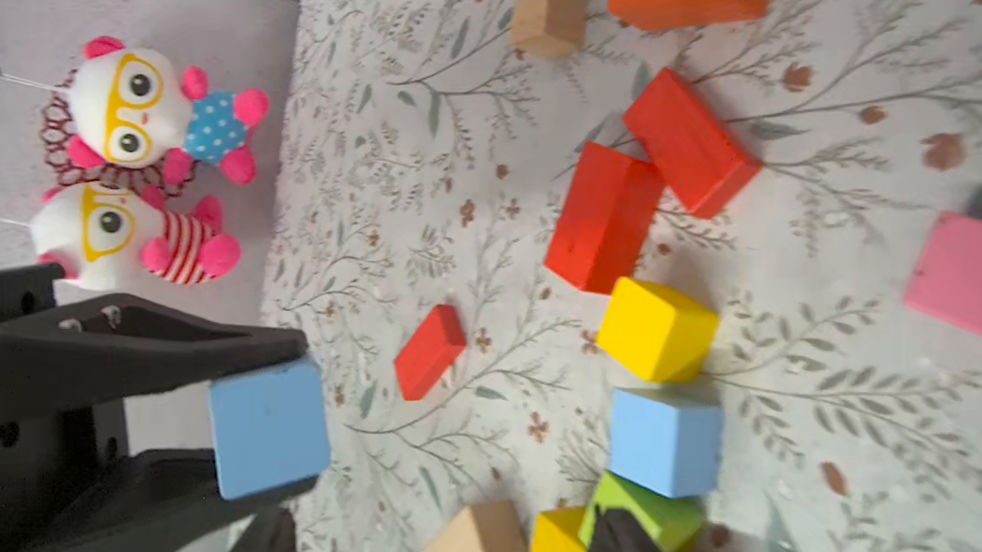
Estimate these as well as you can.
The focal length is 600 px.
Sideways distance, fingertips to the blue block at <269, 431>?
Left: 4.7 cm.
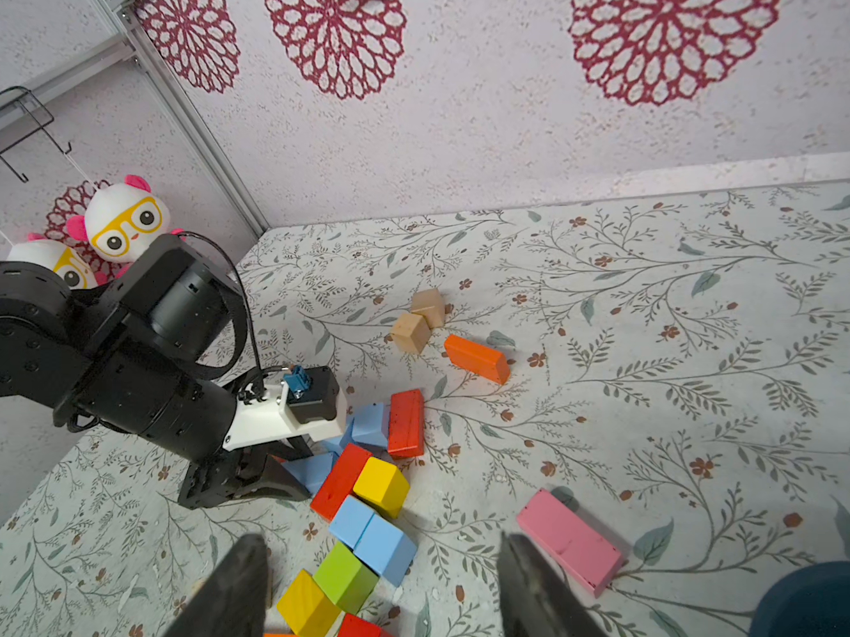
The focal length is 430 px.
Sideways distance, fingertips to the pink brick at <567, 539>?
Right: 11.7 cm.
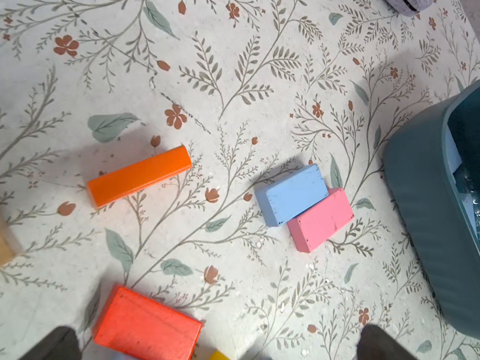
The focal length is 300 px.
Sideways distance, fingertips to the teal tub at <431, 231>?
Right: 20.3 cm.
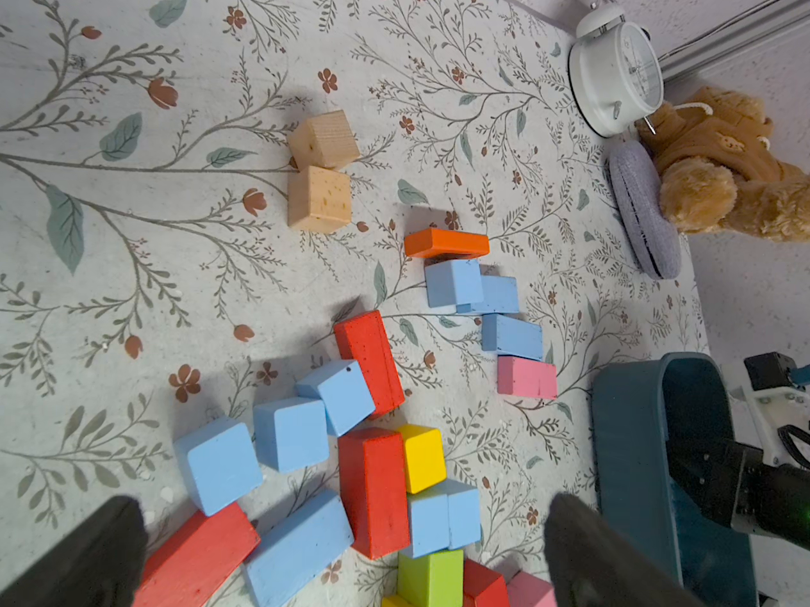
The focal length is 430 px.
Sideways distance, fingertips to the dark teal tub at <628, 458>?
Right: 24.8 cm.
